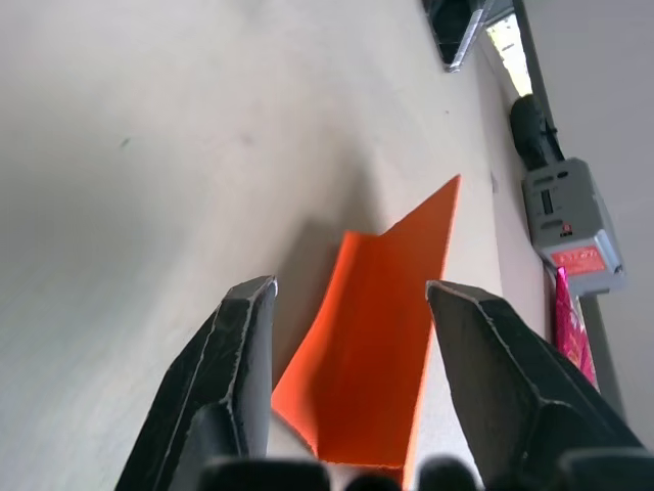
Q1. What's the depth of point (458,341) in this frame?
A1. It's roughly 8.4 centimetres from the lens.

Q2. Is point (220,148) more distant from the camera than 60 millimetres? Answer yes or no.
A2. Yes

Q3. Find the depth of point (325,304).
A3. Somewhere near 16.9 centimetres.

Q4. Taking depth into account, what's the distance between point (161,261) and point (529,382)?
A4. Close to 9.7 centimetres.

